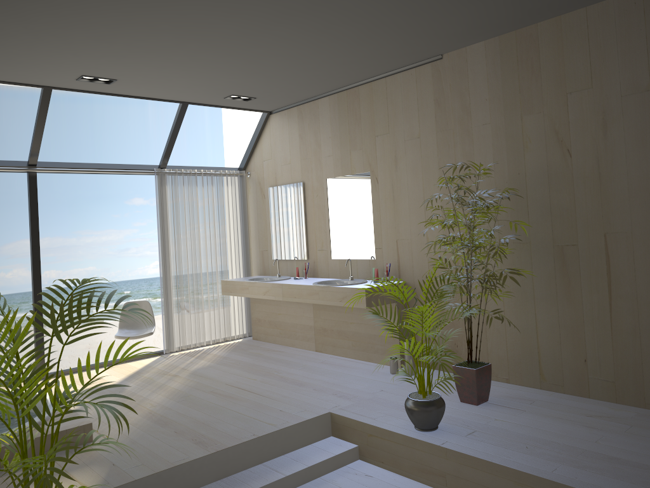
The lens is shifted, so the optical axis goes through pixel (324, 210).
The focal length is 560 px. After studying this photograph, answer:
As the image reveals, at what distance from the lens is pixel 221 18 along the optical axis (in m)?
3.76

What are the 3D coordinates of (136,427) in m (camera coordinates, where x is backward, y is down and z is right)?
(-3.94, 1.52, -1.32)

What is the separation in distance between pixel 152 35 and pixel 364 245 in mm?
2813

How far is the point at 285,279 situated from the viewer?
618 centimetres

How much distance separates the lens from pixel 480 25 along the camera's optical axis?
13.8 ft

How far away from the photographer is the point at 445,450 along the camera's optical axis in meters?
3.27

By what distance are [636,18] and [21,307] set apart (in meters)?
15.2

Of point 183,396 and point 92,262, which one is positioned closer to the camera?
point 183,396

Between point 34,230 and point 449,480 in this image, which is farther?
point 34,230

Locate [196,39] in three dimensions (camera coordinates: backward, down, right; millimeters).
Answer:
(-4130, -1252, -945)

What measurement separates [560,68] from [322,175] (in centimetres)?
273

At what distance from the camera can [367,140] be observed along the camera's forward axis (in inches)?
219

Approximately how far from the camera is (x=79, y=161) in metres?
15.5

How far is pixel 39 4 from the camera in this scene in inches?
133

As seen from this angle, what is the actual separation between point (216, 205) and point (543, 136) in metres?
3.98

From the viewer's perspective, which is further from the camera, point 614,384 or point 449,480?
point 614,384

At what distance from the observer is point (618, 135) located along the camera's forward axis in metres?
3.80

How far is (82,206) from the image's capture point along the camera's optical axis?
1546 centimetres

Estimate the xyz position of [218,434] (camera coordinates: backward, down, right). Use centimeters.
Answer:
(-371, 148, -70)

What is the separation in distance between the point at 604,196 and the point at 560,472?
1.89 meters

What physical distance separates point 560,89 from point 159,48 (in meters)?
3.00

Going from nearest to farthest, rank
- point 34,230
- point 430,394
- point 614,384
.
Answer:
point 430,394
point 614,384
point 34,230

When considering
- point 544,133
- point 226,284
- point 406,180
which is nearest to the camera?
point 544,133
